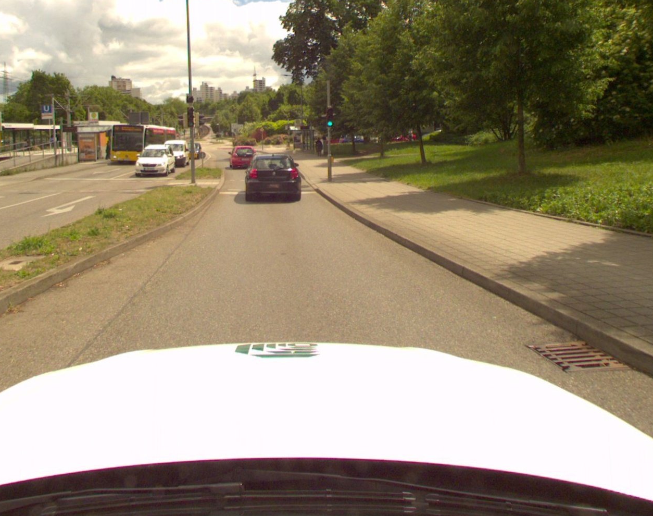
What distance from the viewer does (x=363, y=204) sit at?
1303 cm

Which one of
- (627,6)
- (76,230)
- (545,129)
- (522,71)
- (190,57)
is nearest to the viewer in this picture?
(627,6)

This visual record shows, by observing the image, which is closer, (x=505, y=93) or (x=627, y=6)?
(x=627, y=6)

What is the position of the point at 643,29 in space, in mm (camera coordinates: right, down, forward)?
(4703, -3380, 7610)

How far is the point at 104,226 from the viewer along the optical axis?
29.7 feet

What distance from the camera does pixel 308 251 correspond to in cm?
807

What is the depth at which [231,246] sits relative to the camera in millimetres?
8301

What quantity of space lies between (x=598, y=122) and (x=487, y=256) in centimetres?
1590

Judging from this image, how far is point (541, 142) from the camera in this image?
71.4ft

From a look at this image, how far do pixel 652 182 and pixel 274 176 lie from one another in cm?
868

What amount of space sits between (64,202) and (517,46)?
14196 mm

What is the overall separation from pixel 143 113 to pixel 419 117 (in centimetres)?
4076

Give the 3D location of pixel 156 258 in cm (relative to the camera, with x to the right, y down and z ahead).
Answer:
(-253, 1, 735)

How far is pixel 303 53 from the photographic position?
47.7 metres

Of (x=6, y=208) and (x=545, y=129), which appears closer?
(x=6, y=208)

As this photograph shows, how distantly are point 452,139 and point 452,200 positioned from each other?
36.8 metres

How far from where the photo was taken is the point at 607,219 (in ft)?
29.7

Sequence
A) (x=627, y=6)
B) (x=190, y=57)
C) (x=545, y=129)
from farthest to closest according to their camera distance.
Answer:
(x=545, y=129), (x=190, y=57), (x=627, y=6)

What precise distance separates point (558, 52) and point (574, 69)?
0.93m

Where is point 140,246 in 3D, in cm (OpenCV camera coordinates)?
(-311, -18, 821)

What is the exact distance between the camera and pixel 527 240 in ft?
26.4

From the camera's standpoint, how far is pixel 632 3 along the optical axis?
7554 millimetres

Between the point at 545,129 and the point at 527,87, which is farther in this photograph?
the point at 545,129
